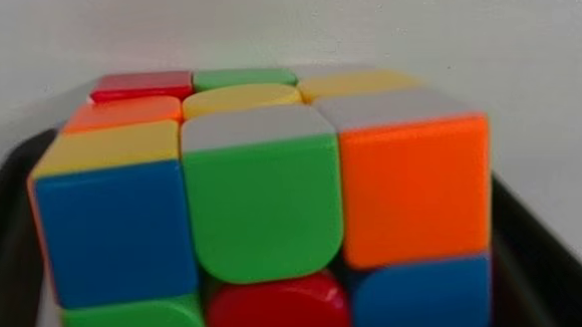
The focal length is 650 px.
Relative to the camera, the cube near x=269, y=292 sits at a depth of 8.0 centimeters.
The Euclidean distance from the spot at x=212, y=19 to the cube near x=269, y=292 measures 6.7 centimeters.
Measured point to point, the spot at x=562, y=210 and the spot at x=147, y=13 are 10.0 centimeters apart.
